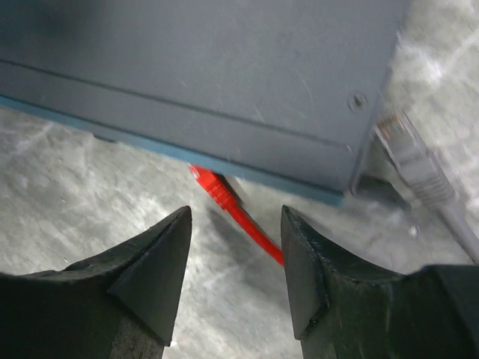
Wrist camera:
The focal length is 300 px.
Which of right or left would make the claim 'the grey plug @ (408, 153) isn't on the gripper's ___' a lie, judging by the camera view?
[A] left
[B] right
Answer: [B] right
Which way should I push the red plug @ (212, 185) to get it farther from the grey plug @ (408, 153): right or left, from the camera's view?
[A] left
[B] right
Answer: [A] left
